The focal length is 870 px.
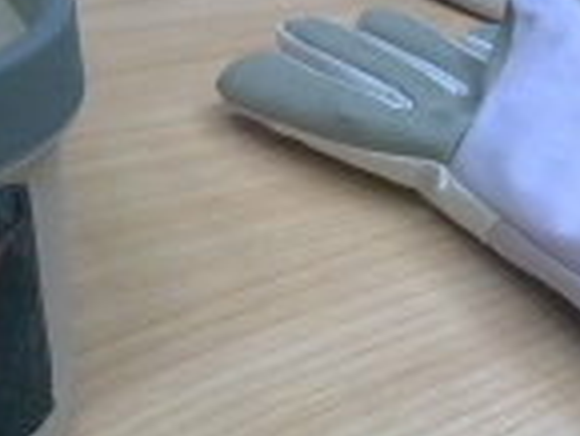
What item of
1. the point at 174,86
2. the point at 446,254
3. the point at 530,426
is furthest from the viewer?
the point at 174,86

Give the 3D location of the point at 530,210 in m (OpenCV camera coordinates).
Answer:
(0.062, -0.002, 0.218)

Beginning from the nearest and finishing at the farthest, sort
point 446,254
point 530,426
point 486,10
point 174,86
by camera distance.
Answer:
point 530,426 < point 446,254 < point 174,86 < point 486,10

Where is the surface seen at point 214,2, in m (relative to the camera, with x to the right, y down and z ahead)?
(-0.034, -0.100, 0.406)

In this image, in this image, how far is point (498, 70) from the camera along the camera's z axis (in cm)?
25.4

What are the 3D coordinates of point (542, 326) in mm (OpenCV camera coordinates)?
(65, 28, 217)

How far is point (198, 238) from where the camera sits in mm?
247

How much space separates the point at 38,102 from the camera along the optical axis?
0.129m

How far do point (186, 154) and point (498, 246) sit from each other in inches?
4.28

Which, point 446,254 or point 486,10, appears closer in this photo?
point 446,254

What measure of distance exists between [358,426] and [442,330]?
1.56 inches

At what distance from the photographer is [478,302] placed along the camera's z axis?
22.5 centimetres

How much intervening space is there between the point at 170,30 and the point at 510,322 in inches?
8.59

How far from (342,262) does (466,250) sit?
36mm

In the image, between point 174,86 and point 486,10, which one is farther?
point 486,10

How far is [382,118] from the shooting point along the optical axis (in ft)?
0.845

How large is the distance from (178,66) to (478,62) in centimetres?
12.1

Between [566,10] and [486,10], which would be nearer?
[566,10]

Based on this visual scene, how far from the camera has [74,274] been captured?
9.09 inches

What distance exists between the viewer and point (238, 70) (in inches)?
11.43

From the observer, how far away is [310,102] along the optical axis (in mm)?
273

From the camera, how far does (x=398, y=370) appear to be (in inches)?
8.01

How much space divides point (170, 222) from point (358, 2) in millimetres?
204
